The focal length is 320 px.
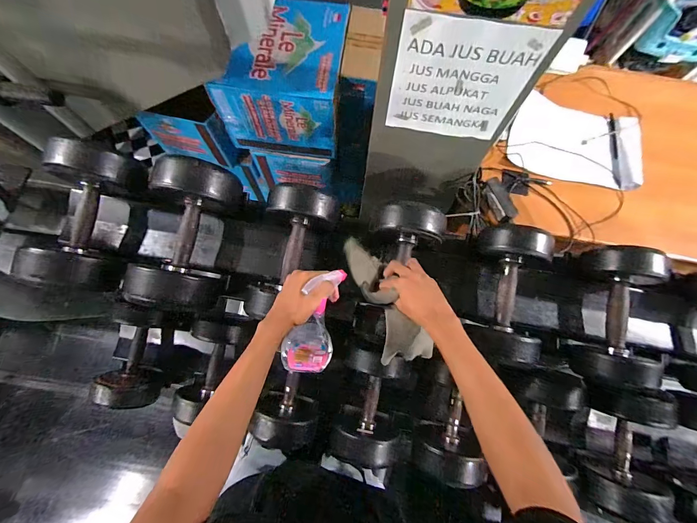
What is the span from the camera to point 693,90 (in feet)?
3.330

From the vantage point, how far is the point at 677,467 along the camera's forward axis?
2.714 ft

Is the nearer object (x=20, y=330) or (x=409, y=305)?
(x=409, y=305)

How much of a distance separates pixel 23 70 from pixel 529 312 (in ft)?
4.770

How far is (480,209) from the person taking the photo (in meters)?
0.751

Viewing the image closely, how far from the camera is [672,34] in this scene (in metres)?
1.289

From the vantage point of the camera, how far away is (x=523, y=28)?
0.427 meters

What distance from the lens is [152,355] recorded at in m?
0.859

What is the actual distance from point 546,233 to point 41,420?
193.3cm

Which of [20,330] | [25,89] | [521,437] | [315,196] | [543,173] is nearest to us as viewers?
[521,437]

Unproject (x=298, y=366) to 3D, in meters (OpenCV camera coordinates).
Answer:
(-0.087, 0.180, 0.549)

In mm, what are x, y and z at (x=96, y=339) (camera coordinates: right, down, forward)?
(-1104, 341, 1399)

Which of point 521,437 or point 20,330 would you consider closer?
point 521,437

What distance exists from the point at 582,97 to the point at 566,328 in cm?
67.1

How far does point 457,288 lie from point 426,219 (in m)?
0.173

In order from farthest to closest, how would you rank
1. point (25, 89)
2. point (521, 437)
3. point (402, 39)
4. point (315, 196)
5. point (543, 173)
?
point (25, 89)
point (543, 173)
point (315, 196)
point (402, 39)
point (521, 437)

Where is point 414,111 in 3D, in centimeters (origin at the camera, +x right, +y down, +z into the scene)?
(12.2, -27.8, 59.0)

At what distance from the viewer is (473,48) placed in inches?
18.11

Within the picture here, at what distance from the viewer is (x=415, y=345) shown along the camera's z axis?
571 millimetres

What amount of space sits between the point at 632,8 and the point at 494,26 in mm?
1625

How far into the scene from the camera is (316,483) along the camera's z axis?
578 mm

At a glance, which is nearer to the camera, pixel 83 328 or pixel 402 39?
pixel 402 39

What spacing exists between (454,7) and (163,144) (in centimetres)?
106.2
